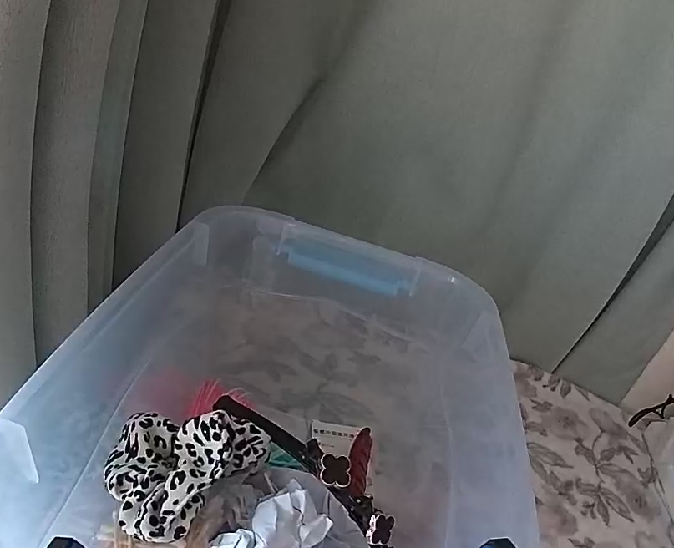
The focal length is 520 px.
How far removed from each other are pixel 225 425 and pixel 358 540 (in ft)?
0.270

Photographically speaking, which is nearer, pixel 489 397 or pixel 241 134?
pixel 489 397

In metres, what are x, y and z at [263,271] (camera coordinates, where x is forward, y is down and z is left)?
(0.374, -0.002, 0.053)

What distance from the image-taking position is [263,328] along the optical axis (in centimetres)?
39.5

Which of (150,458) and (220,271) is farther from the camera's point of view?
(220,271)

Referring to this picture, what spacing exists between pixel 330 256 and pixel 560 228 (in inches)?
10.53

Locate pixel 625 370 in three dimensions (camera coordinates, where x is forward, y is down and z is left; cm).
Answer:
(58.3, 10.1, -37.6)

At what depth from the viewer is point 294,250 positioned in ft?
1.207

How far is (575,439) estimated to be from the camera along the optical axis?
51.2cm

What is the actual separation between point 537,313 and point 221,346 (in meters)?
0.348

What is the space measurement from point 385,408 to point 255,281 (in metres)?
0.179

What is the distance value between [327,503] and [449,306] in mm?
189

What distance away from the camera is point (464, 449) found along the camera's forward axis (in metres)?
0.263

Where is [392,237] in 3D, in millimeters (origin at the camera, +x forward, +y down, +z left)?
(534, -39, -58)

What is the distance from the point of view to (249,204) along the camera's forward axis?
53.9cm

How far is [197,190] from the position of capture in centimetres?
52.4

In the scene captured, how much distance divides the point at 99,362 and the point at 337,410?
10.64 inches

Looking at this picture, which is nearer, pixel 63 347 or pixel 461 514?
pixel 63 347

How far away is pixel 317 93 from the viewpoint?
471 millimetres

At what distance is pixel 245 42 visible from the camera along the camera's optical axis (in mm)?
446

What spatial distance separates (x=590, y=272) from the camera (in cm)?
50.3

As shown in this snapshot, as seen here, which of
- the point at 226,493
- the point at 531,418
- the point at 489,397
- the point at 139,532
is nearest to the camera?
the point at 139,532

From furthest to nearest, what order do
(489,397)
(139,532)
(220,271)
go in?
(220,271) > (489,397) > (139,532)
